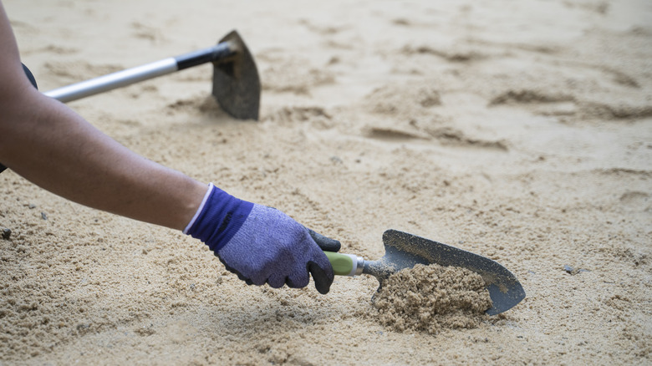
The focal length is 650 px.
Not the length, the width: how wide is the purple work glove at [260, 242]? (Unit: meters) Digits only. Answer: 0.085
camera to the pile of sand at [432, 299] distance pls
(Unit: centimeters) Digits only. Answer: 73.7
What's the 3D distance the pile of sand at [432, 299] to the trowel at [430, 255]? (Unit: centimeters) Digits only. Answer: 6.1
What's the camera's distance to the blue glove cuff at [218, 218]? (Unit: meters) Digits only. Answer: 0.700
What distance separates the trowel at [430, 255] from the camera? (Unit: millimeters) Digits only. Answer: 776
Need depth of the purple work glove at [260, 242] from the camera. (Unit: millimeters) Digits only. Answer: 708
